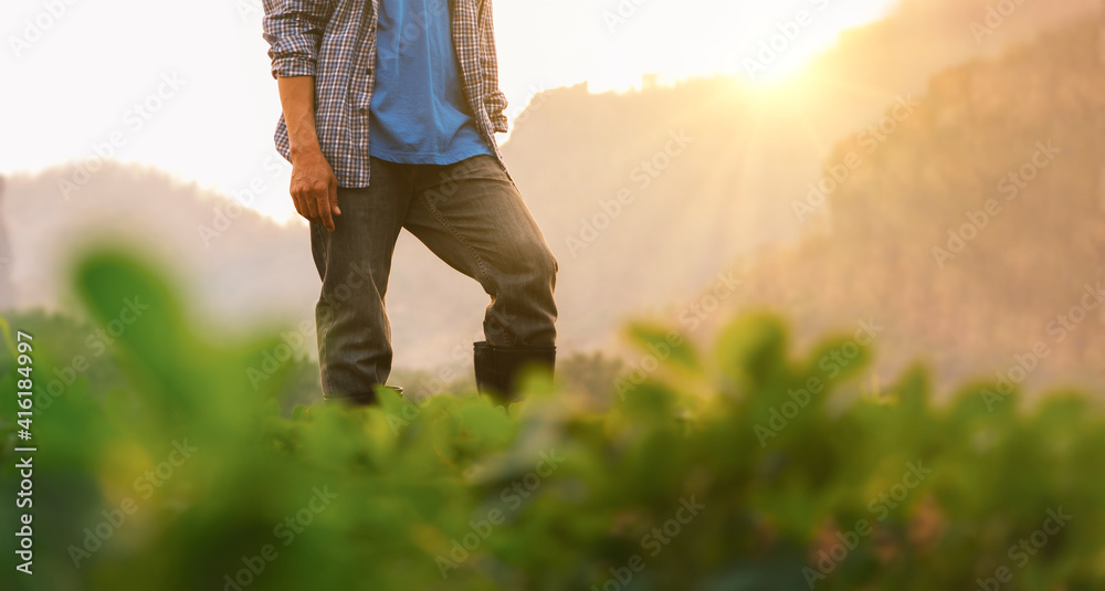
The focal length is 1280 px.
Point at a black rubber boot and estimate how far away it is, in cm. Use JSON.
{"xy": [507, 368], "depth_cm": 262.8}
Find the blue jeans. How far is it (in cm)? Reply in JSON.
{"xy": [454, 234], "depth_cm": 269.9}
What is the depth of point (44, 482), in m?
1.106
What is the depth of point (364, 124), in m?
2.670
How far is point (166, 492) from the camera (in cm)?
109.4
